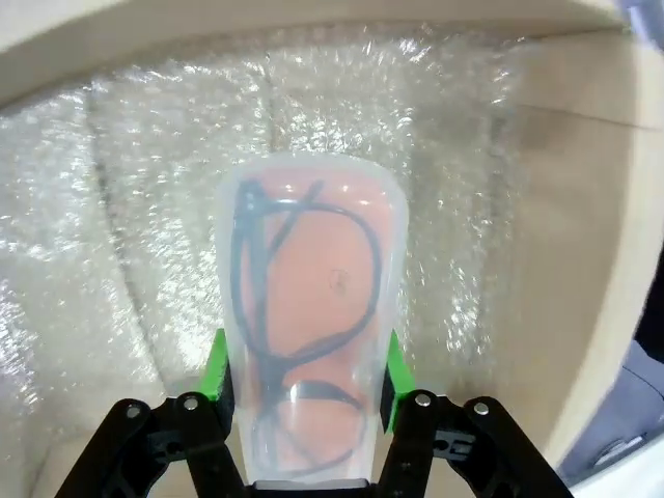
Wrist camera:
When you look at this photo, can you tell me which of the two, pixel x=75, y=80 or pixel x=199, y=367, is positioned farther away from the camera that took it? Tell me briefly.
Pixel x=199, y=367 lies farther out.
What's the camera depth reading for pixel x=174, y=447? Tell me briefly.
9.8 cm.
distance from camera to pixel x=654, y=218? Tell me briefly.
Looks like 11.7 cm.
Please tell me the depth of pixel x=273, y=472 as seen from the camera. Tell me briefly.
Pixel x=273, y=472 sits about 14.2 cm away.
